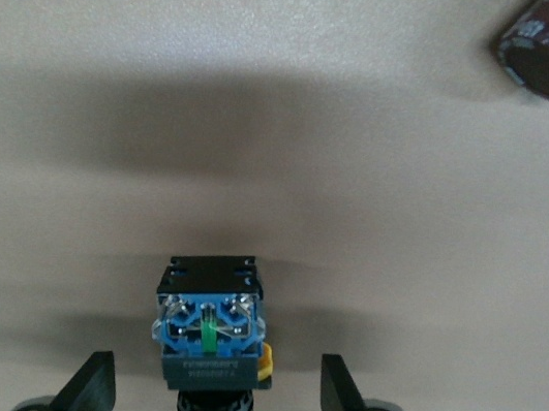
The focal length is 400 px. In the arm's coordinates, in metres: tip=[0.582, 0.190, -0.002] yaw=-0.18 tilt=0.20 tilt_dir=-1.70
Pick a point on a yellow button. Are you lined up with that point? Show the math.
Yellow button: pixel (214, 353)
Going straight down, the gripper lands at: (221, 367)
Offset right in the picture: about -0.001 m
Offset up in the picture: about 0.025 m
Picture right, in the arm's axes = (cos(yaw), sin(yaw)) = (cos(-0.18), sin(-0.18)) = (0.984, -0.179)
Picture up, in the arm's axes = (-sin(yaw), cos(yaw)) = (0.179, 0.984)
Move = offset right * picture right + offset up * picture up = -0.001 * (0.984, -0.179) + 0.025 * (0.179, 0.984) = (0.003, 0.025) m
New position = tip + move = (0.582, 0.190) + (0.003, 0.025) = (0.585, 0.215) m
Length of the move = sqrt(0.003^2 + 0.025^2) = 0.025 m
Lined up (within 0.02 m)? 0.025 >= 0.02, so no
